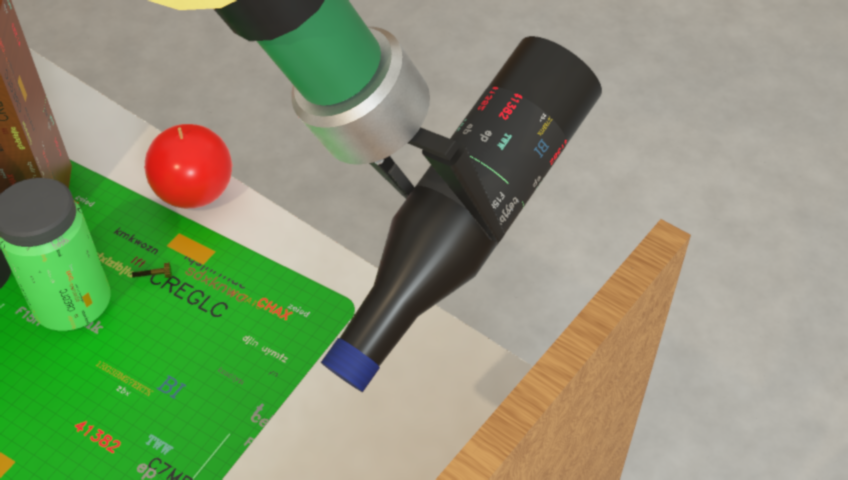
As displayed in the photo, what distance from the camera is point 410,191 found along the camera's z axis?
64.2 cm

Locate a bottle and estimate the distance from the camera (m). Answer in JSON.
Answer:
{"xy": [442, 225], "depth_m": 0.601}

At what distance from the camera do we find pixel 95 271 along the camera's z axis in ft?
2.60

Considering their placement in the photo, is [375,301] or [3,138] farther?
[3,138]

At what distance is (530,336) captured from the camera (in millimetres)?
1556

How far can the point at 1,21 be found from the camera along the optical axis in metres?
0.76

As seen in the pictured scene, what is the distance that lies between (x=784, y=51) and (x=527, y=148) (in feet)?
4.96

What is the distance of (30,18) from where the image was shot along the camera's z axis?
6.686 feet

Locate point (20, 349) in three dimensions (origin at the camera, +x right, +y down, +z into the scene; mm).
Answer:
(-305, 83, 803)

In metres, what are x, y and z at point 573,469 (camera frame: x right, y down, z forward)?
(0.094, 0.144, 0.668)

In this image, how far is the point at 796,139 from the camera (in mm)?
1819

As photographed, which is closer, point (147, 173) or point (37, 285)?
point (37, 285)

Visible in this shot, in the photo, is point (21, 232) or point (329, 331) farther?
point (329, 331)

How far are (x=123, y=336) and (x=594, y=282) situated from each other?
94.6 cm

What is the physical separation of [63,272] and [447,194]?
0.32 metres

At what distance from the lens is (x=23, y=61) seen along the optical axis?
0.81 m

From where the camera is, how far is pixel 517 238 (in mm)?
1678

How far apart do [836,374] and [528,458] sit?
109.6cm
